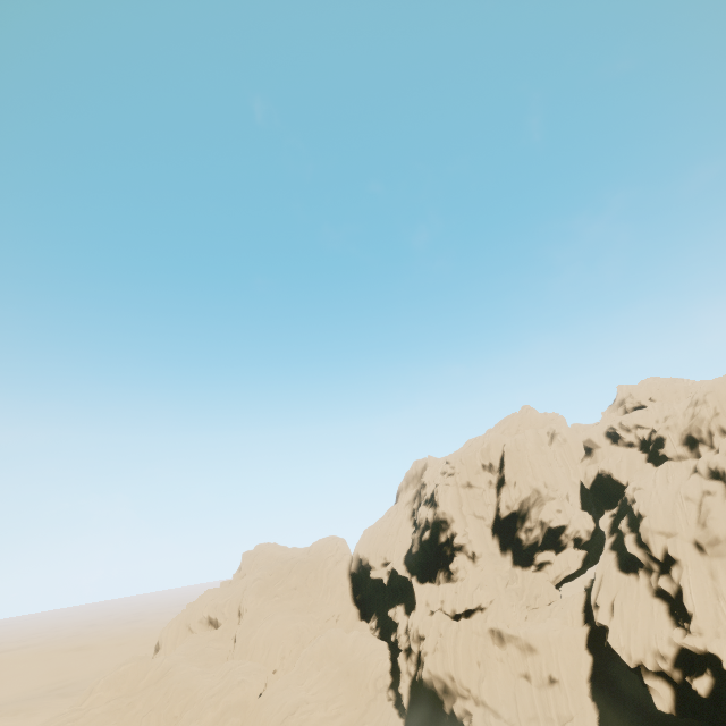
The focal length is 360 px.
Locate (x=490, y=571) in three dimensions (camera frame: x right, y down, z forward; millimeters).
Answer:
(17194, 28045, 48906)

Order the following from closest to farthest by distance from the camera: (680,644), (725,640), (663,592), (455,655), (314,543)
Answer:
1. (725,640)
2. (680,644)
3. (663,592)
4. (455,655)
5. (314,543)

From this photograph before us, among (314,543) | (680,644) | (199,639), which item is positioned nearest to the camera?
(680,644)

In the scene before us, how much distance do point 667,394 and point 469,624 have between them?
4936 centimetres

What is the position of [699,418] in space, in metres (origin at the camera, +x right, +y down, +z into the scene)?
(41.52, 6.79, 44.81)

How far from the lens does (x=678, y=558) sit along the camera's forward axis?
117 feet

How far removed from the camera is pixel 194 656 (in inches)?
2281

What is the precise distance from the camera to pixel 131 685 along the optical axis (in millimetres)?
49688

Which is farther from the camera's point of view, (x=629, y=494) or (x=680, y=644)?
(x=629, y=494)

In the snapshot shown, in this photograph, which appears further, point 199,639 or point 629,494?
point 199,639

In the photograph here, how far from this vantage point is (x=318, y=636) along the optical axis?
185 ft

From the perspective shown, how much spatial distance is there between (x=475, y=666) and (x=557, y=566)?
19205 millimetres

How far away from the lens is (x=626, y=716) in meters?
34.5

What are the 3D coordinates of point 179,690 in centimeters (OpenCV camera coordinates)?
(-2434, 4347, 4822)

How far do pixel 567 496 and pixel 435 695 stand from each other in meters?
31.6

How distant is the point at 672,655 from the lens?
3111cm

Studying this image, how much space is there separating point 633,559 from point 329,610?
49265mm

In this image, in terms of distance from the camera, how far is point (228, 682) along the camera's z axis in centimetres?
4903

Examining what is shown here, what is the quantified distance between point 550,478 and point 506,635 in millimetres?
21198

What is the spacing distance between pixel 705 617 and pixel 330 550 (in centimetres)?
6107

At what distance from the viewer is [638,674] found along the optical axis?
33281mm

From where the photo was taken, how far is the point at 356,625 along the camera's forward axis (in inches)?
2532

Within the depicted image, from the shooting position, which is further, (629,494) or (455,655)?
(629,494)
